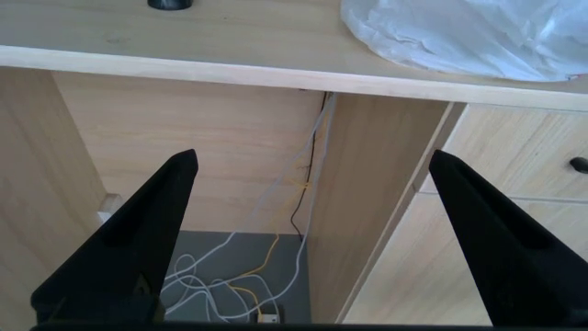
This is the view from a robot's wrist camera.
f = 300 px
[request] Please report the distance between the lens and the spot at pixel column 102, row 30.
(1) 15 cm (2) 29 cm
[reply] (2) 29 cm
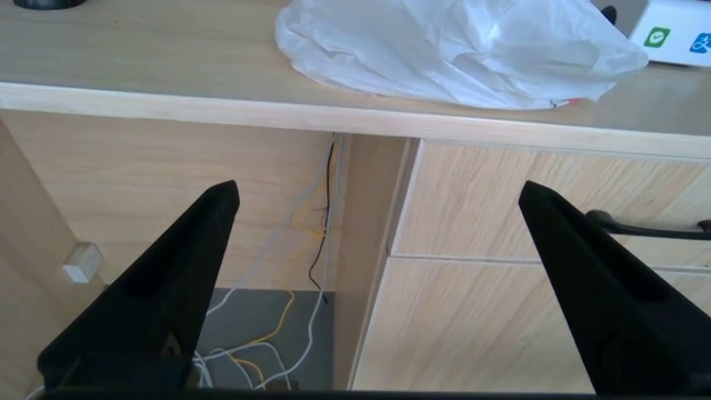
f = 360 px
[request] Please report the distance between the lens and the spot at pixel column 153, row 321.
(1) 7 cm (2) 1 cm (3) 2 cm (4) 4 cm
[reply] (1) 7 cm
